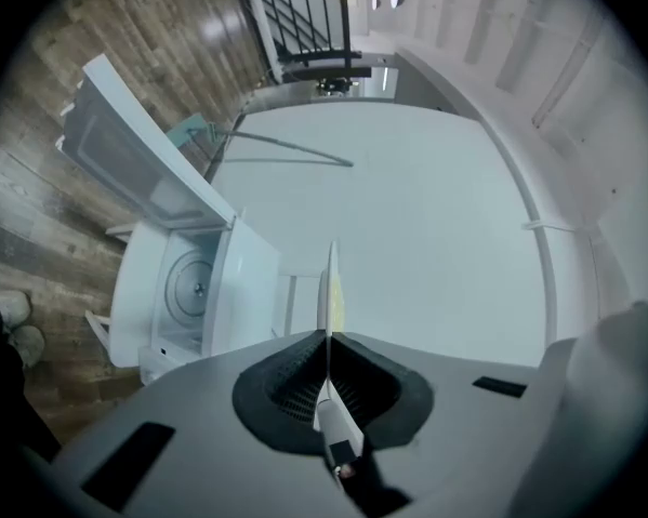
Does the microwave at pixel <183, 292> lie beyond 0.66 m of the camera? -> nope
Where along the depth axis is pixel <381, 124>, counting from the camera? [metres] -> 0.814
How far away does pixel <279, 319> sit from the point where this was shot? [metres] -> 0.556
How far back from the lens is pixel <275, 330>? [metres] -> 0.544
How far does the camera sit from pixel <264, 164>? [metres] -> 0.801
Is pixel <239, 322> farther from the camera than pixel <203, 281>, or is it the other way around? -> pixel <203, 281>
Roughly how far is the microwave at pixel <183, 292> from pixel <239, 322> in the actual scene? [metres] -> 0.203
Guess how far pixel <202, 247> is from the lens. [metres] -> 0.435
